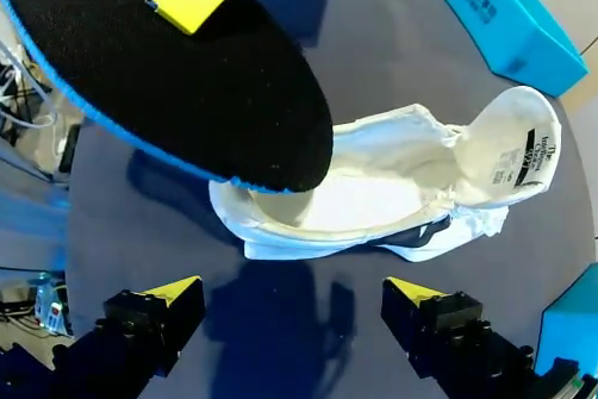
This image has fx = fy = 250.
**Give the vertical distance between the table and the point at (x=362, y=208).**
3.0 cm

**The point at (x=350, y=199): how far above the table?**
3.2 cm

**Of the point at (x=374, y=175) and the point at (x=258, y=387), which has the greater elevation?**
The point at (x=374, y=175)

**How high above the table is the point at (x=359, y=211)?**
3.0 cm

